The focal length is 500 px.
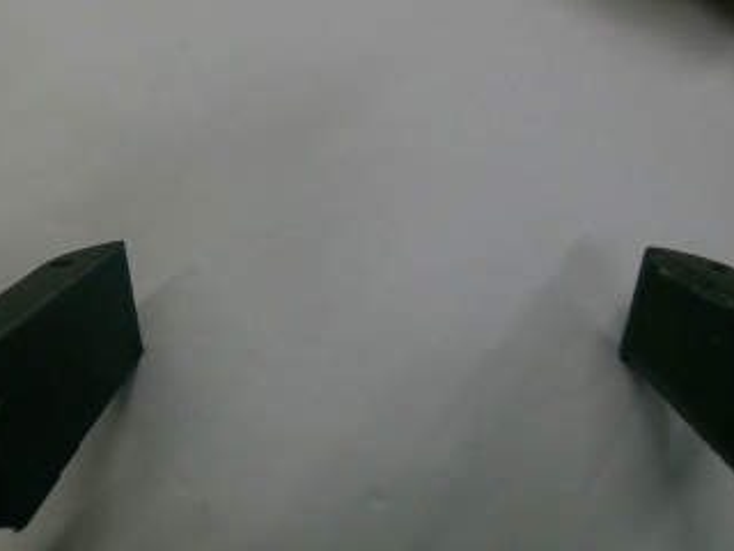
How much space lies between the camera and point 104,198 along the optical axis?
0.106 metres

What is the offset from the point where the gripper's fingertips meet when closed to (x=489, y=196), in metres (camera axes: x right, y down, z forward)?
(0.022, -0.020, 0.001)

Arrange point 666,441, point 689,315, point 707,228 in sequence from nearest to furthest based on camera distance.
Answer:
point 689,315 → point 666,441 → point 707,228

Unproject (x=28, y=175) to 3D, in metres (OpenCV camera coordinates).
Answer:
(-0.075, -0.022, 0.107)

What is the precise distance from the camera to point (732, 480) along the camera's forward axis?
0.091m

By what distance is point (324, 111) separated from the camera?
0.120 meters

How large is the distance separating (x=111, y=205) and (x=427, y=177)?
0.070 meters

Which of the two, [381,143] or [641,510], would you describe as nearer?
[641,510]

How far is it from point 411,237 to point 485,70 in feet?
0.176

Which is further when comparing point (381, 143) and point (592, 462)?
point (381, 143)

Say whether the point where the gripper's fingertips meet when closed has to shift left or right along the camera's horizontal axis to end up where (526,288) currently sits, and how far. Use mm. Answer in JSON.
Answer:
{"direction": "right", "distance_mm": 27}

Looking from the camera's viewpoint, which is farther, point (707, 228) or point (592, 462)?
point (707, 228)

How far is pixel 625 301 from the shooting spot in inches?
4.12

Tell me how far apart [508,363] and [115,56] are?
4.66 inches

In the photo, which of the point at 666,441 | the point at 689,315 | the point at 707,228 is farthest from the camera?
the point at 707,228

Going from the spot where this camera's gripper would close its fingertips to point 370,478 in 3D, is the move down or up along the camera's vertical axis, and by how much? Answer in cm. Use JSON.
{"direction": "down", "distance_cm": 3.4}

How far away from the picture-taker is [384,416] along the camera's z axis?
0.092 meters

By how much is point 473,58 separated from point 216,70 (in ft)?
0.216

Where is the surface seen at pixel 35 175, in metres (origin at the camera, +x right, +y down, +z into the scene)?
(-0.074, -0.022, 0.107)

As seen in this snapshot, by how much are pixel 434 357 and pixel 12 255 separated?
88 mm

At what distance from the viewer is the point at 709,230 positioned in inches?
4.46

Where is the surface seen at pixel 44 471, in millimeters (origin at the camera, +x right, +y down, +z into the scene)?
(-41, 25, 62)

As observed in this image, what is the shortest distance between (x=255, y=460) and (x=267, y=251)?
0.041 metres

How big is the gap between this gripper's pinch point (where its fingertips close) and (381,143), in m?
0.033

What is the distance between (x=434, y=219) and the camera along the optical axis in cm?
11.0

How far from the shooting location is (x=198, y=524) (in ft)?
0.271

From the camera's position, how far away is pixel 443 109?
0.122 meters
